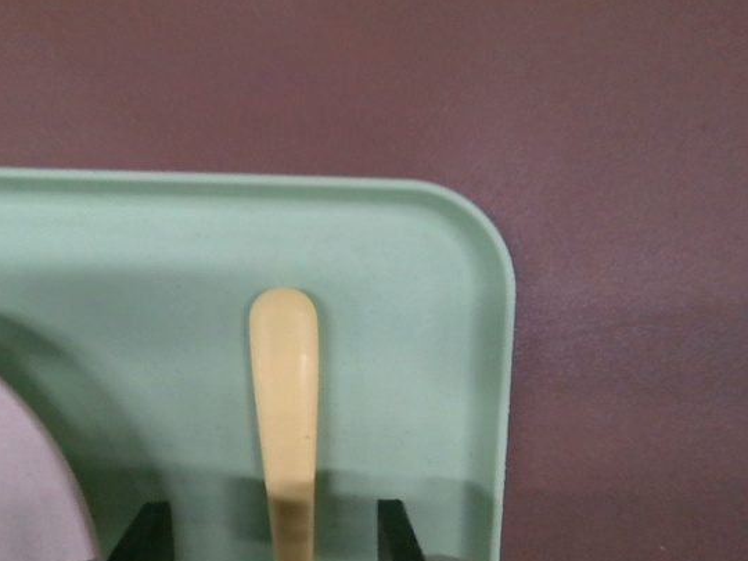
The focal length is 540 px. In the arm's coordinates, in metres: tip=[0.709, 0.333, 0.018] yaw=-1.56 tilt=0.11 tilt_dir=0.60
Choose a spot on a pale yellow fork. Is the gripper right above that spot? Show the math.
Pale yellow fork: at (286, 424)
Going straight down, the gripper lands at: (276, 517)
Error right in the image ≈ 0.003 m
Error up in the image ≈ 0.030 m
Image right, in the arm's axes = (cos(yaw), sin(yaw)) = (cos(-1.56), sin(-1.56)) = (0.011, -1.000)
Image up, in the arm's axes = (-sin(yaw), cos(yaw)) = (1.000, 0.011)
Move = error right · image right + error up · image up = 0.003 · (0.011, -1.000) + 0.030 · (1.000, 0.011) = (0.030, -0.003) m
Goal = tip + move = (0.709, 0.333) + (0.030, -0.003) = (0.739, 0.330) m
Length of the move = √(0.030² + (-0.003)²) = 0.030 m
Lined up (within 0.02 m)? 0.030 ≥ 0.02, so no
